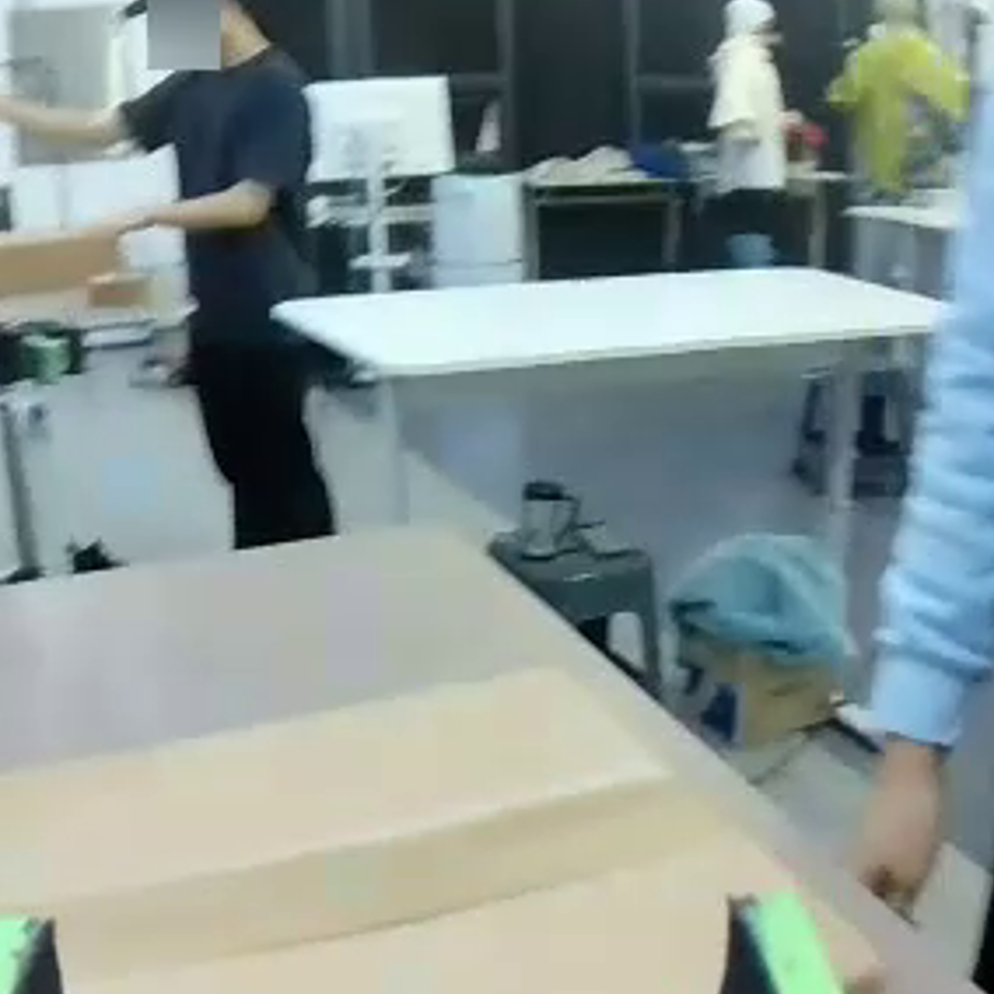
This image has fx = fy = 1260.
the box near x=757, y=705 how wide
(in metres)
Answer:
0.18
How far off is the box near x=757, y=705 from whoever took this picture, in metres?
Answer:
2.30
